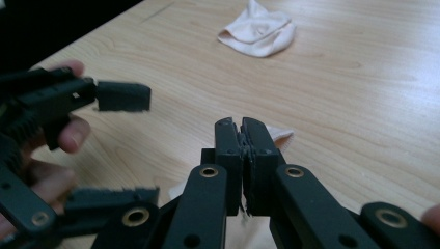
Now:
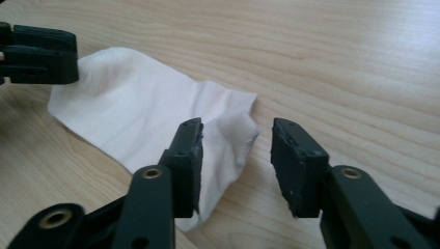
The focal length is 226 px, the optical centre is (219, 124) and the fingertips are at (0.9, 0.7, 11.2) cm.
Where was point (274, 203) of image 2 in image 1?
out of view
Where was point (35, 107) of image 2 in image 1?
[118, 152]
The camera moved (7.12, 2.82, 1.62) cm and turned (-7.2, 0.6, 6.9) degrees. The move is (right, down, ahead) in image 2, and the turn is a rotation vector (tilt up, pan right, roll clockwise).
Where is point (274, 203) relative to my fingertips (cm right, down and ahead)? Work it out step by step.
Match in image 1: out of view, so can't triangulate
Depth ≈ 12.0 cm
Right of the camera = (x − centre x) × depth ÷ focal length = (274 − 219) × 12.0 ÷ 226 = 2.9 cm
Down from the camera = (y − centre y) × depth ÷ focal length = (203 − 124) × 12.0 ÷ 226 = 4.2 cm
From the fingertips = (right, down, depth) − fingertips = (2.9, 4.2, 12.0) − (0.9, 0.7, 11.2) = (2.0, 3.5, 0.8) cm
Between the fingers? no
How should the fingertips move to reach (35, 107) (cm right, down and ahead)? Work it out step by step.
Match in image 1: (118, 152)
Lens distortion: small
Corrected for the turn = (118, 152) rotated by (7.2, -0.6, -6.9) degrees = (119, 136)
Shift in x = 119 − 35 = 84 px
Pixels from centre = 119 − 219 = -100 px
Depth = (focal length × move right − pixels from centre × move ahead) ÷ shift = (226 × 7.12 − (-100) × 1.62) ÷ 84 = (1609.12 − (-162)) ÷ 84 = 1771.12 ÷ 84 = 21.1 cm
Right of the camera = (x − centre x) × depth ÷ focal length = (35 − 219) × 21.1 ÷ 226 = -17.2 cm
Down from the camera = (y − centre y) × depth ÷ focal length = (107 − 124) × 21.1 ÷ 226 = -1.6 cm
From the fingertips = (right, down, depth) − fingertips = (-17.2, -1.6, 21.1) − (0.9, 0.7, 11.2) = (-18.1, -2.3, 9.9) cm
Between the fingers? no
